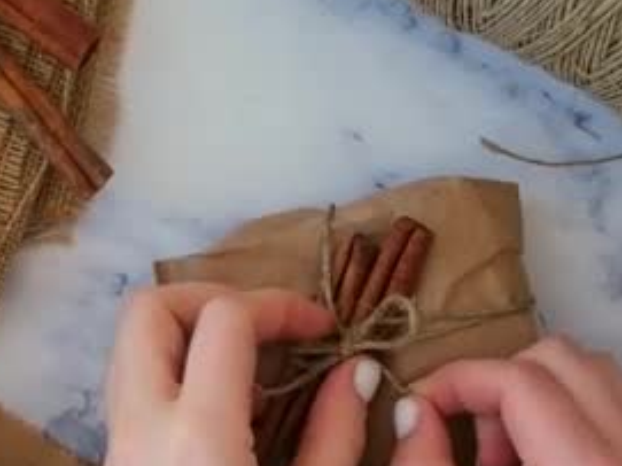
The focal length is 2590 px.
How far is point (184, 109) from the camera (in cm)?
75.6
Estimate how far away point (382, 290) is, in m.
0.718
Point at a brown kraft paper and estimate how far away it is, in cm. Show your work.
Position in the image: (444, 283)
Edges: (159, 265), (531, 301)
Span in the image = √((531 − 159)² + (301 − 265)²) = 374 px
Physical span ≈ 10.4 cm
Distance = focal length × physical span / span in the image = 2590 × 10.4 / 374 = 72.0 cm
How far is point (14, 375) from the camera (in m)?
0.756
